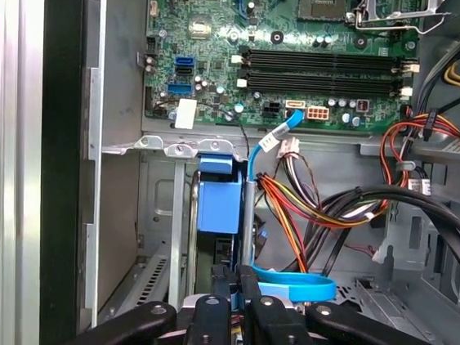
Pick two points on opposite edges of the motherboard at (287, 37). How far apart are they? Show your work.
Actual span ≈ 24.6 cm
Endpoints: (147, 31), (418, 43)
Apparent span = √((418 − 147)² + (43 − 31)²) = 271 px
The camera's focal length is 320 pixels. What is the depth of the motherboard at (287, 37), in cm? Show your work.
Distance from the camera = focal length × actual span / apparent span = 320 × 24.6 / 271 = 29.0 cm
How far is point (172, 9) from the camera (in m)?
0.292
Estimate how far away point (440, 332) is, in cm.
23.6
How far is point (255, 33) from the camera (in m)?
0.295
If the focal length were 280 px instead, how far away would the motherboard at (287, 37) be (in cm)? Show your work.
Distance from the camera = focal length × actual span / apparent span = 280 × 24.6 / 271 = 25.4 cm
